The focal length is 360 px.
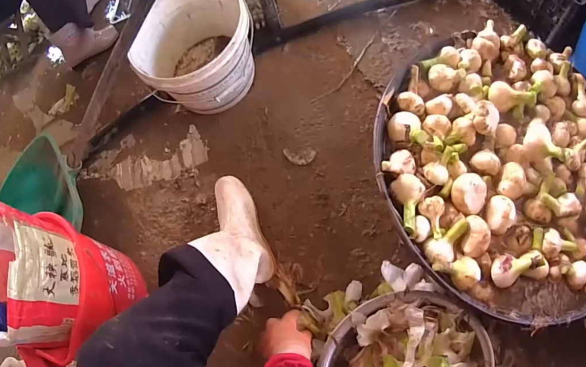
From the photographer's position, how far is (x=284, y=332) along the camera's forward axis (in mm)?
569

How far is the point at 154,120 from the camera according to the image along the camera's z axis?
92.9cm

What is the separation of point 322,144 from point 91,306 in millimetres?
600

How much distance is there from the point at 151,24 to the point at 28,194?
597 mm

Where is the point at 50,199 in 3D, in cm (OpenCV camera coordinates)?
(-68.3, 4.9, 83.3)

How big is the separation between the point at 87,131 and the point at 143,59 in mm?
217

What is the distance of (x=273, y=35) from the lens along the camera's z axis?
94.1 centimetres

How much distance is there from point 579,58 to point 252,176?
967mm

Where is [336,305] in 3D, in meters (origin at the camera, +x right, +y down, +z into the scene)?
(0.081, 0.234, 0.656)

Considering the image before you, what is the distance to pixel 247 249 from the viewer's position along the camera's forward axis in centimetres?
64.0

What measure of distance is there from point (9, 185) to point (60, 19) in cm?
55.7

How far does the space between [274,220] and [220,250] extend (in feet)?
0.648

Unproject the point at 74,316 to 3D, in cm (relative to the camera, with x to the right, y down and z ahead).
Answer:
(-37.3, 22.3, 49.1)

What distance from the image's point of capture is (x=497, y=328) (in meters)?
0.639

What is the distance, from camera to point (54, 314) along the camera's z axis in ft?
1.463

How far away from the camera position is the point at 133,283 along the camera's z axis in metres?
0.698

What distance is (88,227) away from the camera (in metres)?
0.856

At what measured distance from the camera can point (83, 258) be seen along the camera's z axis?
1.770ft

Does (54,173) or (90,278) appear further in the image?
(54,173)
